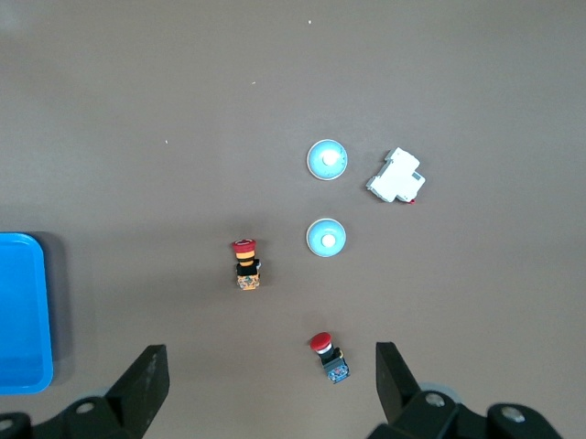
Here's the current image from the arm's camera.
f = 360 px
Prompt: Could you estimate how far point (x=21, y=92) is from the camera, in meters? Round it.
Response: approx. 0.55 meters

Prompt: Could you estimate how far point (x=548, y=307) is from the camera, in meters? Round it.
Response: approx. 0.61 meters

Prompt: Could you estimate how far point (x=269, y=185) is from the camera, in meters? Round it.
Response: approx. 0.58 meters

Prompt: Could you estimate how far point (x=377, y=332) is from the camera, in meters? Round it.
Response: approx. 0.61 meters

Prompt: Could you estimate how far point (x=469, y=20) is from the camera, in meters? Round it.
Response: approx. 0.56 meters

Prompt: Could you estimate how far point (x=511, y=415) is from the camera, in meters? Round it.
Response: approx. 0.09 meters

